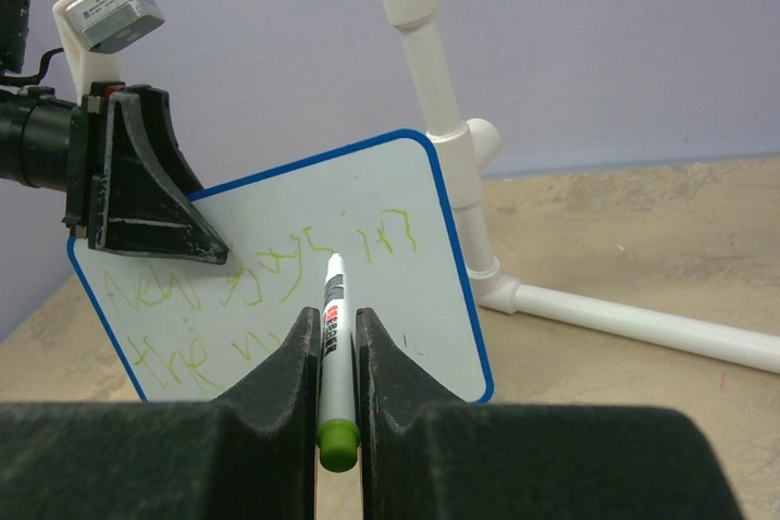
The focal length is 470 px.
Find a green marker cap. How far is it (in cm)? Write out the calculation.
Location: (337, 432)
Edge pixels: (338, 419), (338, 472)
Span in the image = 472 − 419 = 53 px
True span ≈ 1.0 cm
Distance from the camera = focal length × true span / span in the image = 470 × 1.0 / 53 = 8.9 cm
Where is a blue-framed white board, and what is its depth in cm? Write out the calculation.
Location: (196, 318)
Edge pixels: (116, 350), (462, 260)
Span in the image = √((462 − 116)² + (350 − 260)²) = 358 px
True span ≈ 27.1 cm
Distance from the camera = focal length × true span / span in the image = 470 × 27.1 / 358 = 35.6 cm
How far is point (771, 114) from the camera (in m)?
0.497
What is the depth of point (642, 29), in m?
0.488
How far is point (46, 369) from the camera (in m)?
0.615
